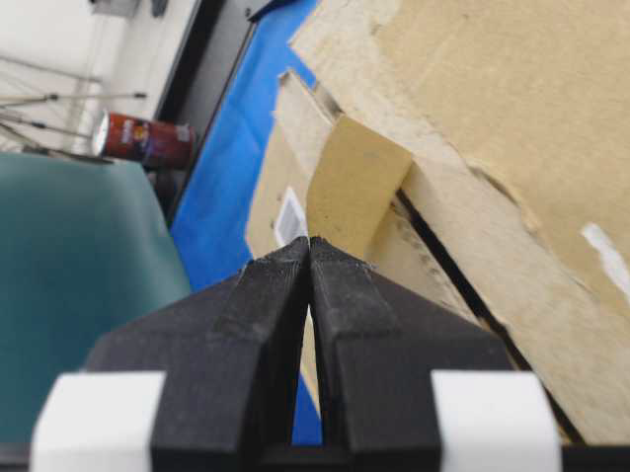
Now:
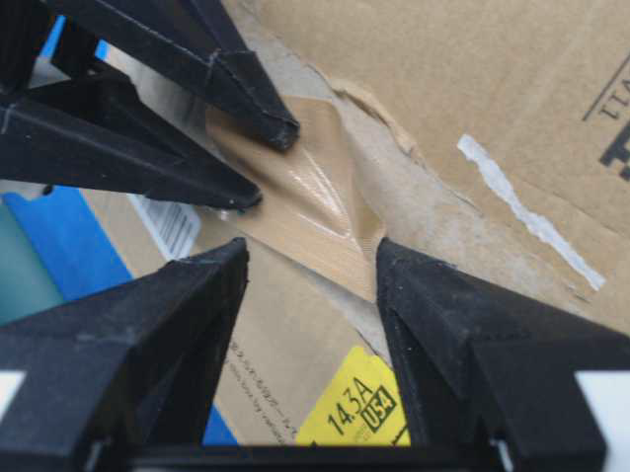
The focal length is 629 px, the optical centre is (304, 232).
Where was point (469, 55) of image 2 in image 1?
[607, 151]
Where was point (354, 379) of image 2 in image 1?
hidden
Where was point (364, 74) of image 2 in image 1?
[502, 157]
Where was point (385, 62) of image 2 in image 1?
[524, 148]
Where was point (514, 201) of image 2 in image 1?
out of view
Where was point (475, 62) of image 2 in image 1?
[612, 158]
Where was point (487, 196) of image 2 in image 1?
[604, 284]
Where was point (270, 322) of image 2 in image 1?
hidden
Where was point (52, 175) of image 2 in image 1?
moved
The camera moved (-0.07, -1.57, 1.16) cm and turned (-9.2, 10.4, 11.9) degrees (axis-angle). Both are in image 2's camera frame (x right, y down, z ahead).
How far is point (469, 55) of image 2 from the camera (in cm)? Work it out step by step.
Same point in image 1: (607, 151)
Lens distortion: small
Corrected for the turn = (607, 151) rotated by (9.2, -10.4, -11.9) degrees = (454, 6)
Parallax in y = 6 - 55 = -49 px
Pixels from centre = 6 - 232 = -226 px
Depth = (focal length × move down - pixels from centre × move ahead) / parallax = (629 × (-1.57) - (-226) × 1.16) / (-49) = (-987.53 - (-262.16)) / (-49) = -725.37 / (-49) = 14.8 cm
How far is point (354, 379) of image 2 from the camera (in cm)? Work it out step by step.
Same point in image 1: hidden, so can't triangulate
Depth by eye ≈ 17.8 cm
